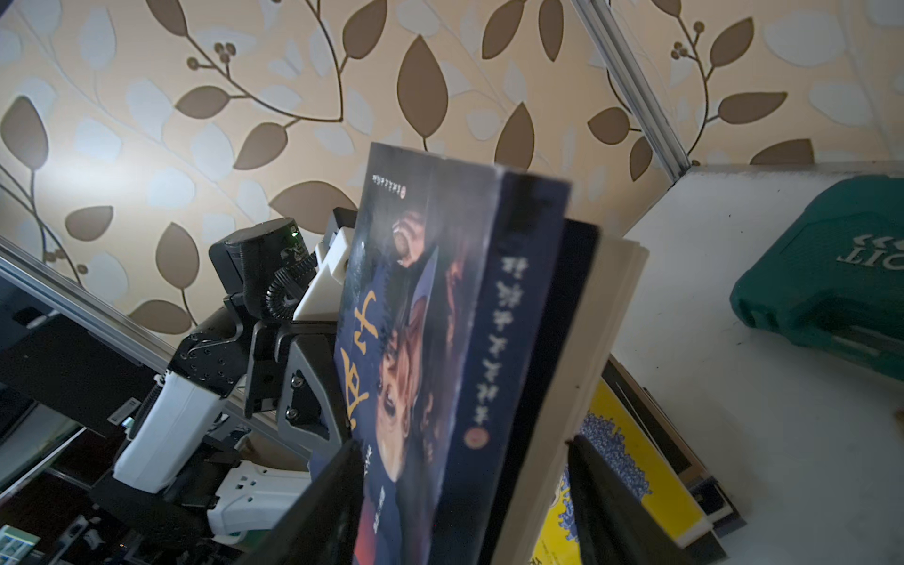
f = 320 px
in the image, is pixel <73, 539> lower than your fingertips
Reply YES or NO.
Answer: YES.
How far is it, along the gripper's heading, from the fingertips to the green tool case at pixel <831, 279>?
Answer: 207 mm.
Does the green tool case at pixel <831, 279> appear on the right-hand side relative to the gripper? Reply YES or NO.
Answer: YES
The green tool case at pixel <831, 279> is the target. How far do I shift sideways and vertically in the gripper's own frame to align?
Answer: Right by 350 mm, then down by 48 mm.
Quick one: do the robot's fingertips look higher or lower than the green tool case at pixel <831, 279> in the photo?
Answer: Lower.
